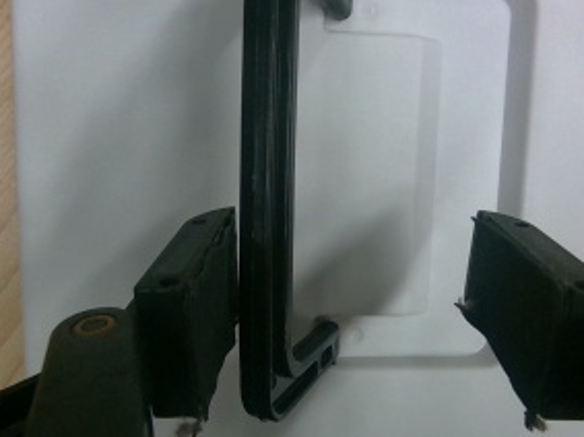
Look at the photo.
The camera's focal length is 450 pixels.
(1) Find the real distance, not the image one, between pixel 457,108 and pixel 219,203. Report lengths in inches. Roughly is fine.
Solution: 3 inches or so.
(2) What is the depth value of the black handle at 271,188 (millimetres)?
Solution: Its depth is about 77 millimetres.
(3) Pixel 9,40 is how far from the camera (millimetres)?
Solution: I'd say 149 millimetres.
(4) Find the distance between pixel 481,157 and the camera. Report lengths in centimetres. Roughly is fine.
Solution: The depth is 14 centimetres.
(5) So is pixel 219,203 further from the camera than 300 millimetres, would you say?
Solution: no
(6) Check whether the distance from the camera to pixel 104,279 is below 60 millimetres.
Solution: no
